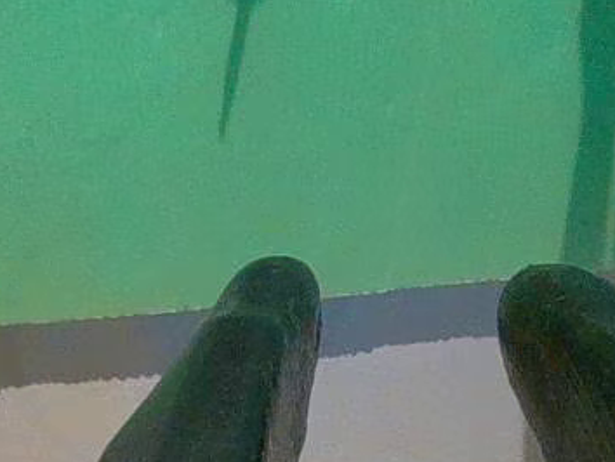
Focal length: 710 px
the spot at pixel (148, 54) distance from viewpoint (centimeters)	20.5
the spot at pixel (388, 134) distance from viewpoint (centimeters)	24.2
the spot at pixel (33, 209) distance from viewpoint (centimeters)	22.9
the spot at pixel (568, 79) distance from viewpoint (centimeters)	24.5
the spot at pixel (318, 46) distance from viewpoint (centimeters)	21.5
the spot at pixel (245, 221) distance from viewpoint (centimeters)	25.3
